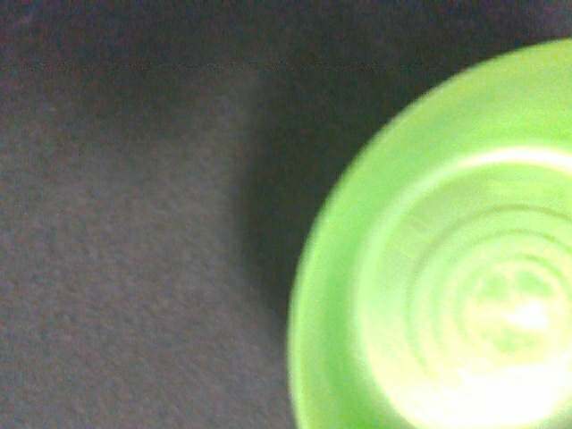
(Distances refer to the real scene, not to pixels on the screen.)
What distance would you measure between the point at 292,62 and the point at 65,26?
0.07 meters

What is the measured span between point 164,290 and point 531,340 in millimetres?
105

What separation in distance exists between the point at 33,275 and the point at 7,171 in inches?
1.26

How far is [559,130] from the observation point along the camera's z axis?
0.448 feet

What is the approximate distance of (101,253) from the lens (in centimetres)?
16.3

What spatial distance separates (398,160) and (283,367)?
0.07 meters

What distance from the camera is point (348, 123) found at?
16.0 centimetres

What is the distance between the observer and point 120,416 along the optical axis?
0.531 feet

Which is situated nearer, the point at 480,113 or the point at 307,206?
the point at 480,113

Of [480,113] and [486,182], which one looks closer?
[480,113]

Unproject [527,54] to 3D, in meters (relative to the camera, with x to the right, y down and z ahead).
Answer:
(0.045, -0.031, 0.104)

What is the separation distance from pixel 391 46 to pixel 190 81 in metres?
0.06

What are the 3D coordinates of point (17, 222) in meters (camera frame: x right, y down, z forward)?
(-0.080, 0.002, 0.163)

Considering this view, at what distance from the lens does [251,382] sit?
0.527 feet

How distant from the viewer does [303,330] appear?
0.363 ft

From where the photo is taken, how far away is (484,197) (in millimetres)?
150

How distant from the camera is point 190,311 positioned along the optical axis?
162 mm

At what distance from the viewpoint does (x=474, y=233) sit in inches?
5.92

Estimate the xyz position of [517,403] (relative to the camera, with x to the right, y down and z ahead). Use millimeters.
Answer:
(63, 52, 151)

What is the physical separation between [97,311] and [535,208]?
0.13 meters
